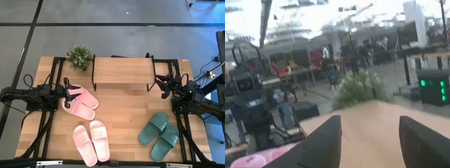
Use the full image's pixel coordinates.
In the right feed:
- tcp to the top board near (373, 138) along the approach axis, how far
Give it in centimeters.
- 16.0 centimeters.
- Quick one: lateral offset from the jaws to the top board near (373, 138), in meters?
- Right: 0.018 meters.
